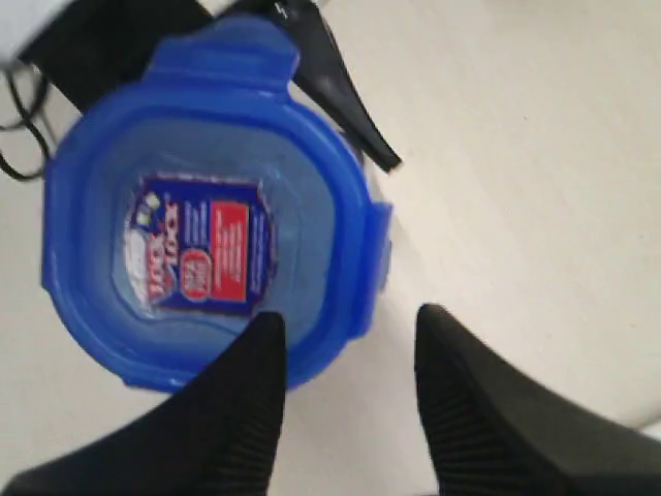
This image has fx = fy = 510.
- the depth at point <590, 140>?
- 0.307 meters
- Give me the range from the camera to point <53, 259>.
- 0.124 meters
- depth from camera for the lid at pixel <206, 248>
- 0.129 meters
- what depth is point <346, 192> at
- 0.122 meters
